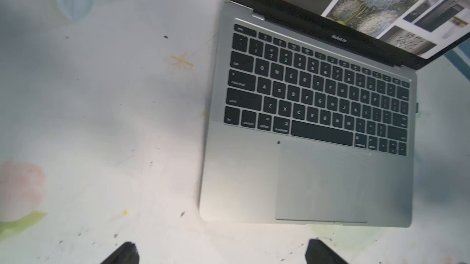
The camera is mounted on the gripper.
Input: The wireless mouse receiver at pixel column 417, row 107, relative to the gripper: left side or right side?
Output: That's right.
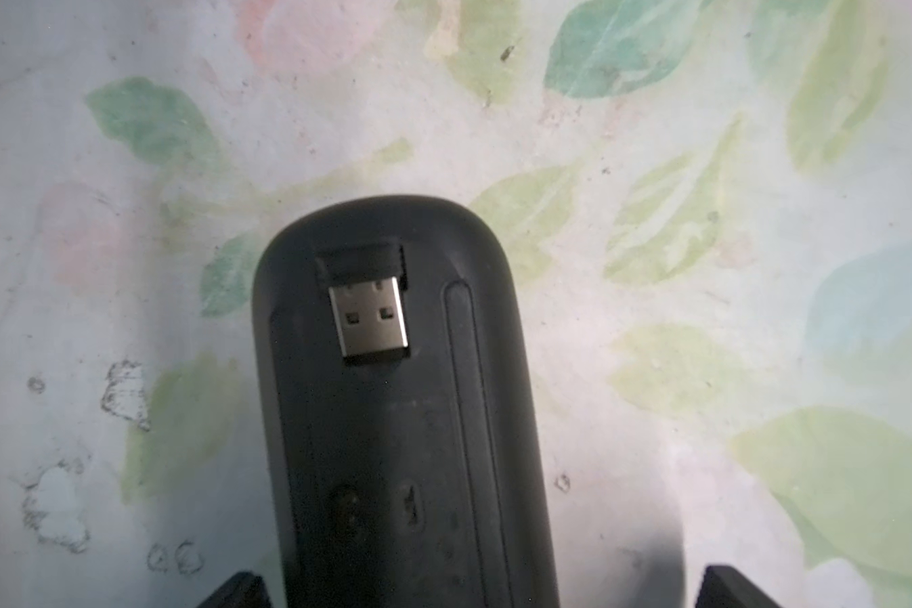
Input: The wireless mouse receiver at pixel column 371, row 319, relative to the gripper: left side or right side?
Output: That's left.
